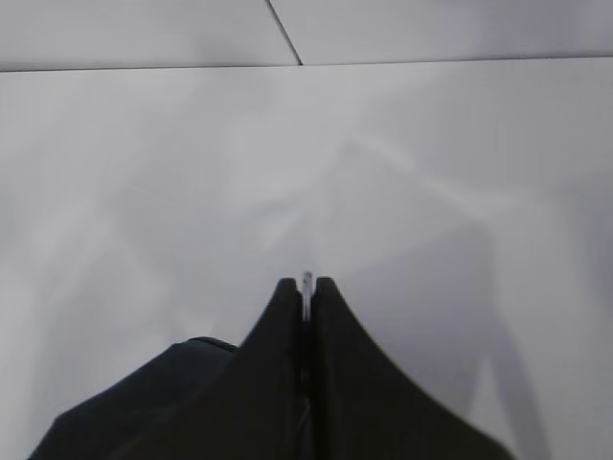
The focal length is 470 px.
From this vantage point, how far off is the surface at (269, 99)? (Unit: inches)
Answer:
Close to 14.9 in.
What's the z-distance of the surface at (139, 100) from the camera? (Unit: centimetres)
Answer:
The surface at (139, 100) sits about 42.6 cm away.
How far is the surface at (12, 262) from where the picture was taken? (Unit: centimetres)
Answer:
The depth is 40.5 cm.
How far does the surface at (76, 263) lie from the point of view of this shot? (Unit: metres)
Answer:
I'd say 0.382 m.
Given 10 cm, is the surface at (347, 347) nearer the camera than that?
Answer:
Yes.
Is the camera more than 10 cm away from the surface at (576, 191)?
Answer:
Yes.
